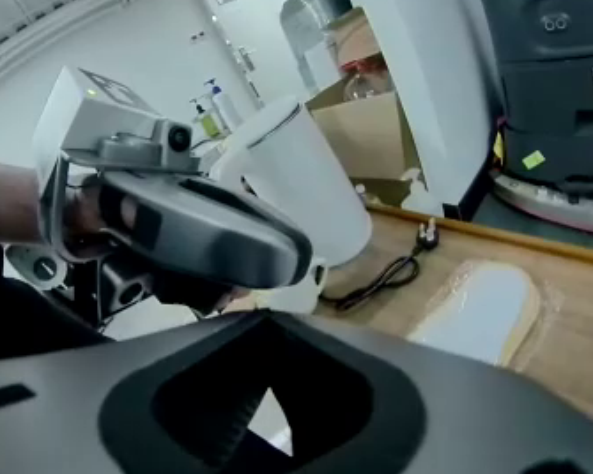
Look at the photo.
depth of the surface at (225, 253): 10.7 cm
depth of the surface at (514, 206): 69.6 cm
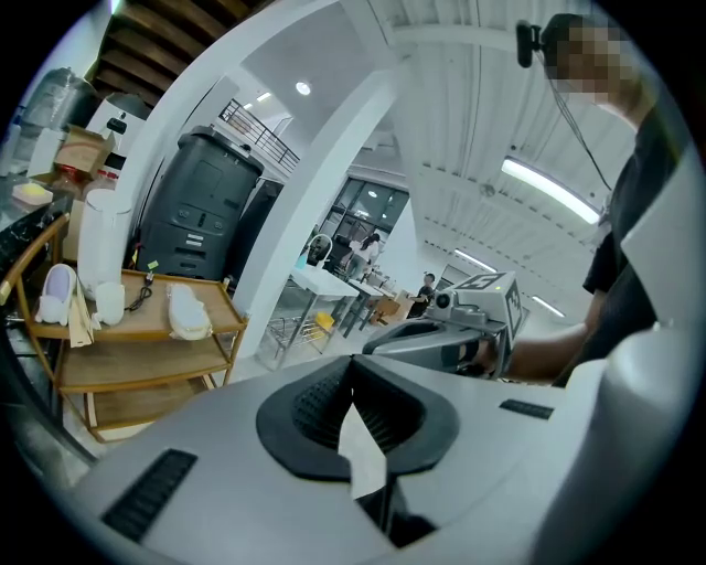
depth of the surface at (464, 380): 5.3 cm
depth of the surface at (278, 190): 122.2 cm
